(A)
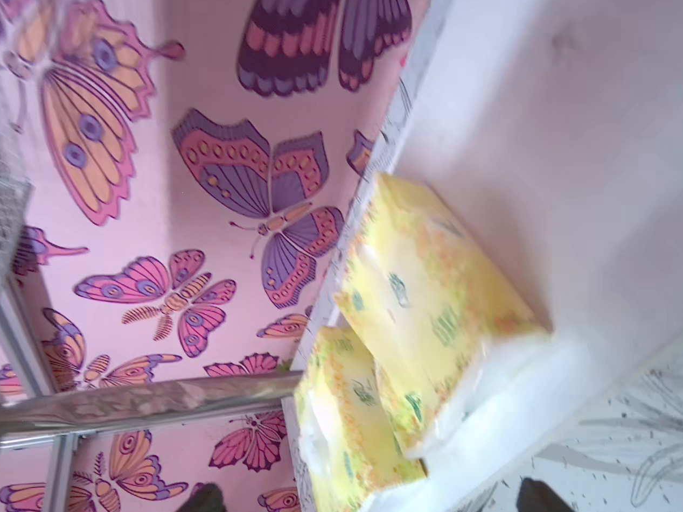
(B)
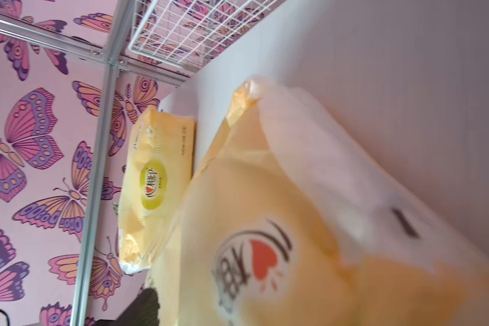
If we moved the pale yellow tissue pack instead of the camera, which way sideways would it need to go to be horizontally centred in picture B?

right

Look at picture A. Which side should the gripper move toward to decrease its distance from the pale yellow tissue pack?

right

